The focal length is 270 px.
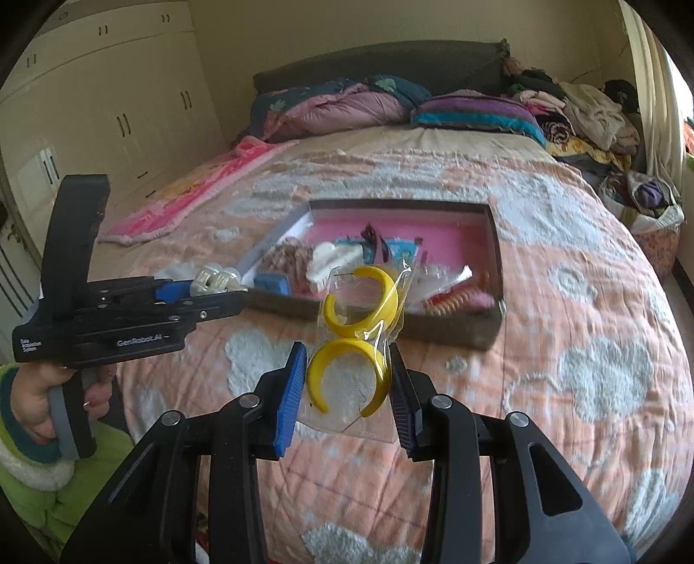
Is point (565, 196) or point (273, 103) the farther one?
point (273, 103)

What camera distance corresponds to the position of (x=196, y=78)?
1.870 meters

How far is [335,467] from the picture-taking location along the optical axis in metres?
0.170

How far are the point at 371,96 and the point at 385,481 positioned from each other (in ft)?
4.823

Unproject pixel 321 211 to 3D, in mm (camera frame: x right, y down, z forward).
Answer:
(-41, -127, 452)

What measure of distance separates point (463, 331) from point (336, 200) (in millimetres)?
312

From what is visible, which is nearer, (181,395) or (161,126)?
(181,395)

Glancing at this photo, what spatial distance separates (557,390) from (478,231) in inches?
9.71

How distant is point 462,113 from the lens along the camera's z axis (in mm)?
910

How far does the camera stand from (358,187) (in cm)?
54.3

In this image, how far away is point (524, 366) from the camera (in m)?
0.192

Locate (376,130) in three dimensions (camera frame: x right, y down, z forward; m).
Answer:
(0.154, -0.740, 1.127)

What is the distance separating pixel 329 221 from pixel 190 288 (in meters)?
0.290

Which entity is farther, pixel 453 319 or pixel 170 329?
pixel 453 319

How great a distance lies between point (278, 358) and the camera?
258 millimetres

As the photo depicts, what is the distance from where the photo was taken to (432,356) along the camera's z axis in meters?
0.225

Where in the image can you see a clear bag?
(369, 330)

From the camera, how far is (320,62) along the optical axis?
162.0 cm
